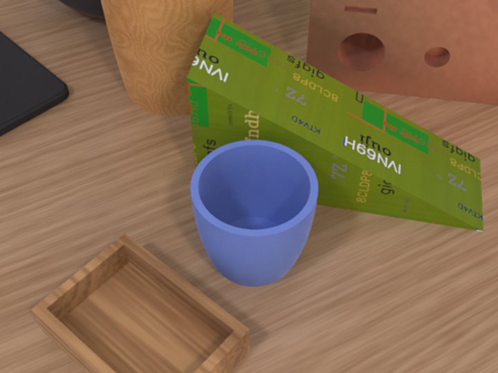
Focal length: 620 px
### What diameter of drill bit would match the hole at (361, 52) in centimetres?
3.2cm

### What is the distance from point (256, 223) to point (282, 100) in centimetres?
7.4cm

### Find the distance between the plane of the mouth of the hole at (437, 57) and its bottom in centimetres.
1.4cm

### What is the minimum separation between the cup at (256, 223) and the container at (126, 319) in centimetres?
1.9cm

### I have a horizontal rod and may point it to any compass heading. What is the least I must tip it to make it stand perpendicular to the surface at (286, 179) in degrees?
4 degrees

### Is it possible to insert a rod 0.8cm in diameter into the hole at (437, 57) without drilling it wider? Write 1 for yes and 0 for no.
1

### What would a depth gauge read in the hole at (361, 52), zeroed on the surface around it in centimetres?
3.9cm

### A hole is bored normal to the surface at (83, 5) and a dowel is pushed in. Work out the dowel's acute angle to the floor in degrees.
28 degrees

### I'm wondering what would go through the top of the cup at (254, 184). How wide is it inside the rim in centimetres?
5.7cm

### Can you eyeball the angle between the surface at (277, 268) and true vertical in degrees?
10 degrees

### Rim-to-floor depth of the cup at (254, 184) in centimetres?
5.4cm

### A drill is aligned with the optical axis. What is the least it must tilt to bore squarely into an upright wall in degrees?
49 degrees

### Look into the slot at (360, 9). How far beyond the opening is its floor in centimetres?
0.5cm

